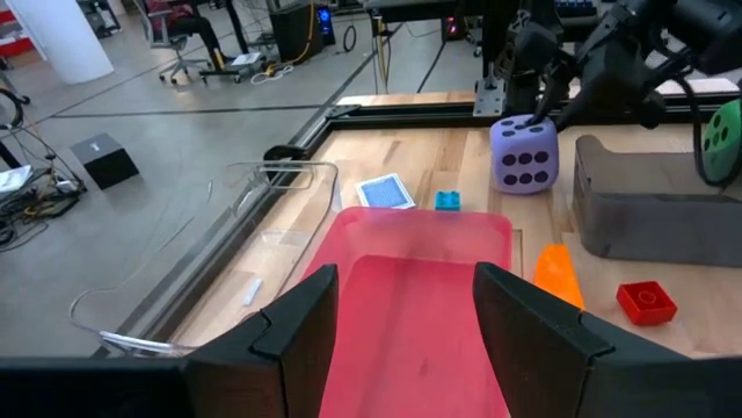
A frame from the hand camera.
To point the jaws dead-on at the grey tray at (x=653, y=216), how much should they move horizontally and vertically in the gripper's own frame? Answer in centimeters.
right 25.1 and down 6.7
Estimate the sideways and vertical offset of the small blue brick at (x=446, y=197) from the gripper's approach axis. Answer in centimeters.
right 8.3 and down 9.4
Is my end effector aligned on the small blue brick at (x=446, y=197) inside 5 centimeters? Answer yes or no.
no
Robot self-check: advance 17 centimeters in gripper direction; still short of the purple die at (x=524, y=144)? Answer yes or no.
yes
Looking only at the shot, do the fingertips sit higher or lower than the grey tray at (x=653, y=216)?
lower
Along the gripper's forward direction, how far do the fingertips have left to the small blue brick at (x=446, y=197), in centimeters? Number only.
37.1
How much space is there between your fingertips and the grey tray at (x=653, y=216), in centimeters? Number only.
34.8
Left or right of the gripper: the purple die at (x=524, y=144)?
right
